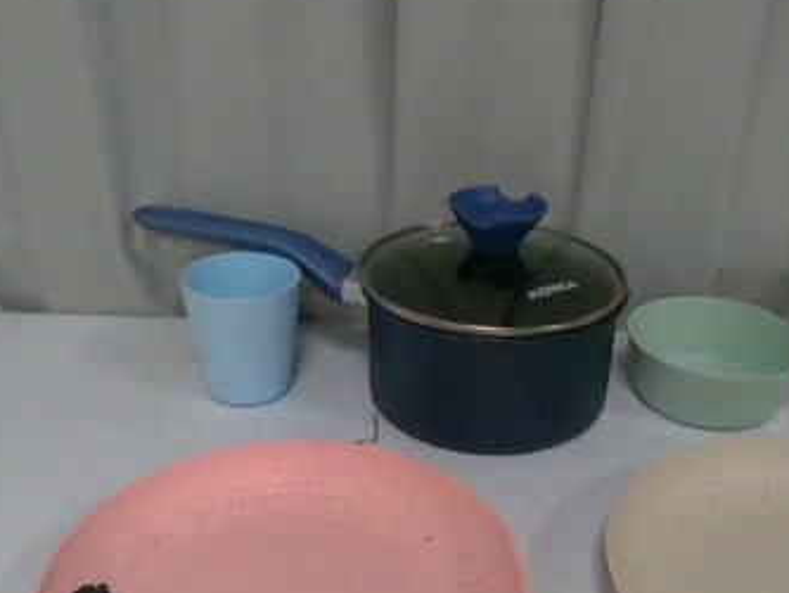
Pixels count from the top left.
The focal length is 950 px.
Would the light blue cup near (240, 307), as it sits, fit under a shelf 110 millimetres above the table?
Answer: Yes.
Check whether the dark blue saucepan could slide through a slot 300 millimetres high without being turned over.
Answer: Yes.
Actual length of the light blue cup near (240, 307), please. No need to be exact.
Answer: 102 millimetres.
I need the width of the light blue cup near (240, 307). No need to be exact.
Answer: 64 millimetres.
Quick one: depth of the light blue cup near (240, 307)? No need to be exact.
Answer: 579 millimetres.
